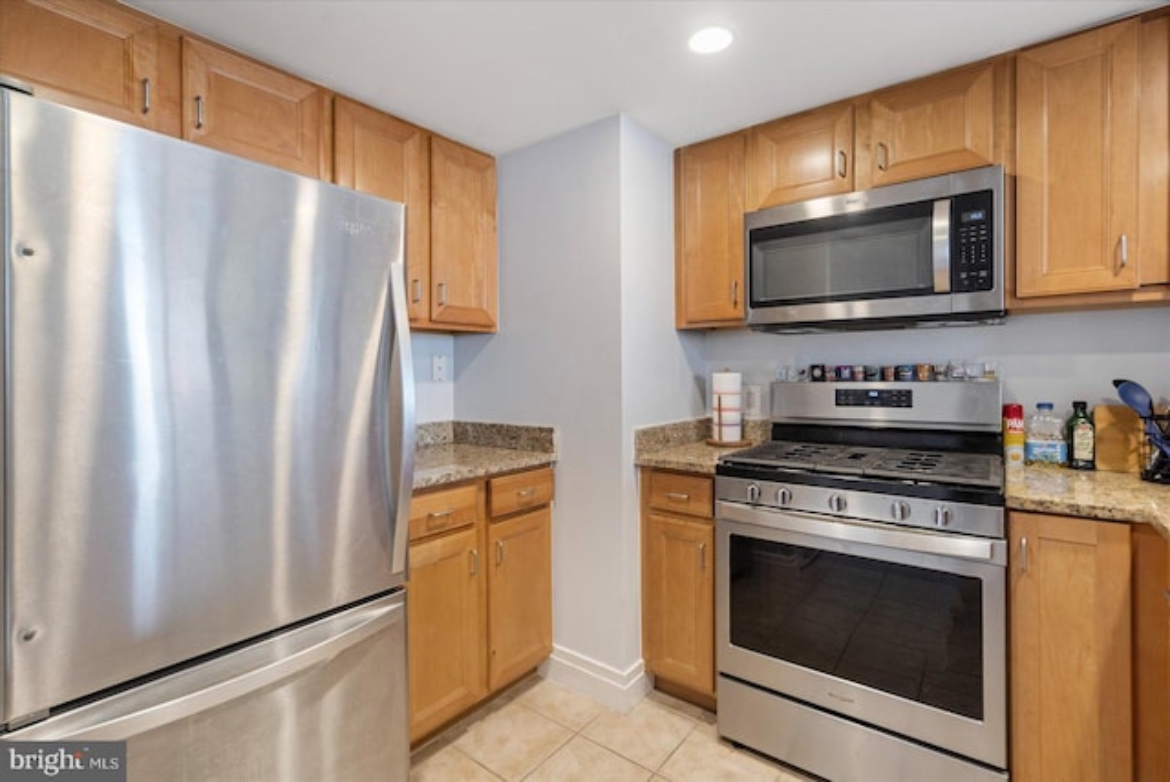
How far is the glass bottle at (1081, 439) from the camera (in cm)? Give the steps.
Endpoints: (1081, 401), (1081, 469)
True size: about 21.8 cm
Size in the image = 469 - 401 = 68 px
Focal length: about 560 px
Depth = focal length * true size / size in the image = 560 * 21.8 / 68 = 179.5 cm
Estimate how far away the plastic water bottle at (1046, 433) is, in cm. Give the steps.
Endpoints: (1046, 401), (1046, 464)
True size: about 20.8 cm
Size in the image = 464 - 401 = 63 px
Depth = focal length * true size / size in the image = 560 * 20.8 / 63 = 184.9 cm
